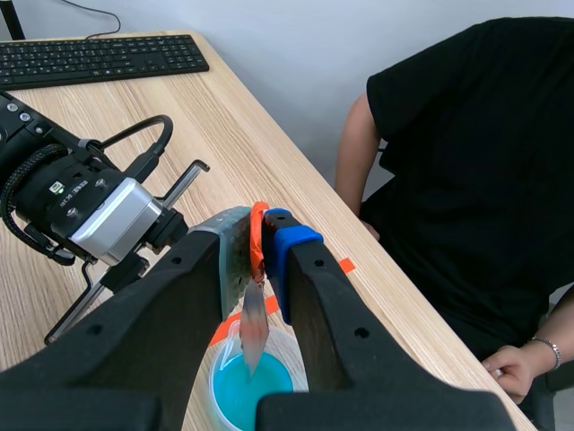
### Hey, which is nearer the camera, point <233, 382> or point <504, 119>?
point <233, 382>

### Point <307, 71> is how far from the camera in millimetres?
830

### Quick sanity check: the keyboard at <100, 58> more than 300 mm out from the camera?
yes

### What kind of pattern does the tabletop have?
It has a light wood grain pattern.

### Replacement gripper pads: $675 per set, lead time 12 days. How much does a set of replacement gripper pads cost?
A set of replacement gripper pads costs $675.

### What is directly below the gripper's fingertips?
A clear cup with something blue-green in it is below the fingertips.

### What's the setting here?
It's an indoor workspace with a desk against a plain, pale wall.

